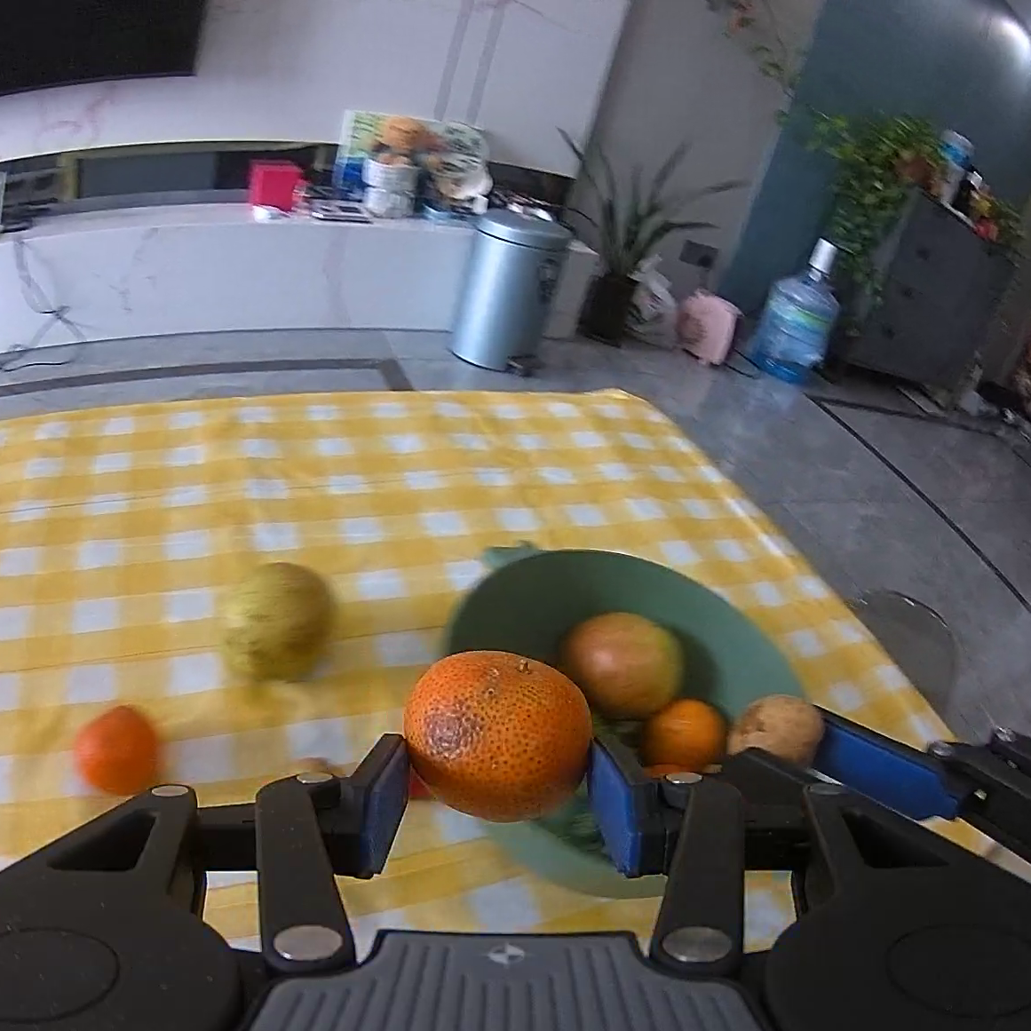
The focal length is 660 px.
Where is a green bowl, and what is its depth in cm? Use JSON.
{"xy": [760, 645], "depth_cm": 35.2}
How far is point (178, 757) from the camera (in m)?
0.299
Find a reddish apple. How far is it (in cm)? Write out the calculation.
Pixel: (622, 664)
Edges: (590, 617), (661, 708)
Size in pixels = sqrt((661 - 590)**2 + (708 - 617)**2) = 115 px
True size ~ 6.3 cm
Depth = focal length * true size / size in pixels = 660 * 6.3 / 115 = 36.2 cm
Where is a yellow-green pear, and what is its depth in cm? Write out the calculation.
Pixel: (276, 620)
Edges: (275, 562), (281, 681)
Size in pixels = sqrt((281 - 275)**2 + (681 - 562)**2) = 119 px
True size ~ 6.1 cm
Depth = focal length * true size / size in pixels = 660 * 6.1 / 119 = 33.8 cm
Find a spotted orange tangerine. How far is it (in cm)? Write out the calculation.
Pixel: (498, 733)
Edges: (404, 712), (587, 760)
Size in pixels = sqrt((587 - 404)**2 + (760 - 712)**2) = 189 px
True size ~ 4.2 cm
Depth = focal length * true size / size in pixels = 660 * 4.2 / 189 = 14.7 cm
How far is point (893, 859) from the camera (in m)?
0.076
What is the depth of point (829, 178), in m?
2.024
